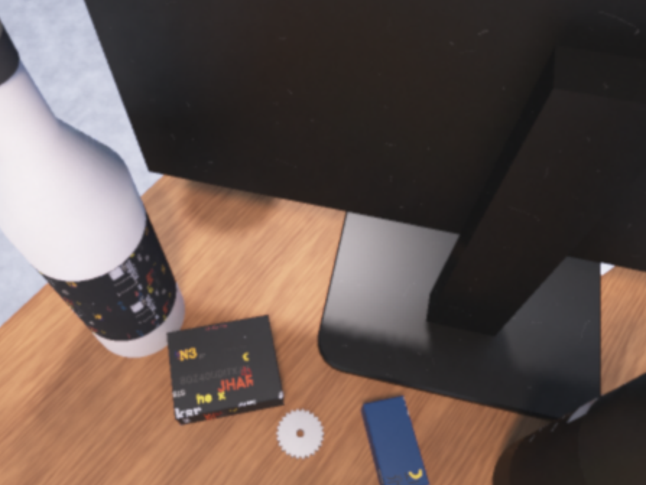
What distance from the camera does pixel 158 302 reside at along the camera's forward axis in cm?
42.0

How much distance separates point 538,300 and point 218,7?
13.87 inches

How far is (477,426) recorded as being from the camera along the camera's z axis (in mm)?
461

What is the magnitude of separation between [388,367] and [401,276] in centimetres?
7.9

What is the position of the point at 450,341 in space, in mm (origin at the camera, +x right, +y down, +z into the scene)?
(100, 78, 481)

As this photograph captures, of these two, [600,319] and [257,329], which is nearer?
[257,329]

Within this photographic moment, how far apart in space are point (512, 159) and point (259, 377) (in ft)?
0.808

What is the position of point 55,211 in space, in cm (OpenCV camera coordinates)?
(-13.5, -1.6, 29.4)

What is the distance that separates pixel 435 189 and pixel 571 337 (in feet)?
0.662

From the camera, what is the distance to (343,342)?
47.6cm

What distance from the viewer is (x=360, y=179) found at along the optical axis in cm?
38.0

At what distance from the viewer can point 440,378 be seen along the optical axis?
0.466 meters

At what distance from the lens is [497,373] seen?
47.0cm

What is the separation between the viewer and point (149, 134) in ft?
1.264

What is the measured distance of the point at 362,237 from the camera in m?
0.521
